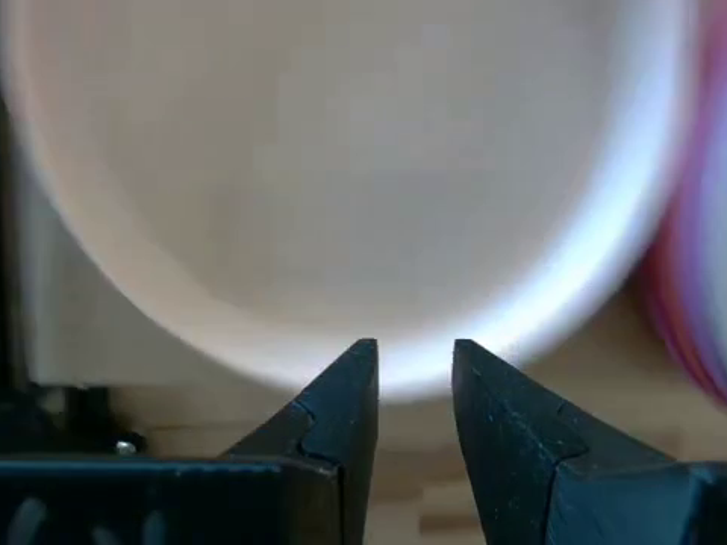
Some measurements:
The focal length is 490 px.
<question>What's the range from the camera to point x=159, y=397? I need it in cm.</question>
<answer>32.3 cm</answer>
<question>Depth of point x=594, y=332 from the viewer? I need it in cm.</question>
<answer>36.8 cm</answer>
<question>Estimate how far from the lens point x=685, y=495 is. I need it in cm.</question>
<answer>3.8 cm</answer>
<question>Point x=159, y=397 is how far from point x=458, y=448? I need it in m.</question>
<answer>0.217 m</answer>
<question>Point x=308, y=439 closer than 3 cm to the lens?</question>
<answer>No</answer>
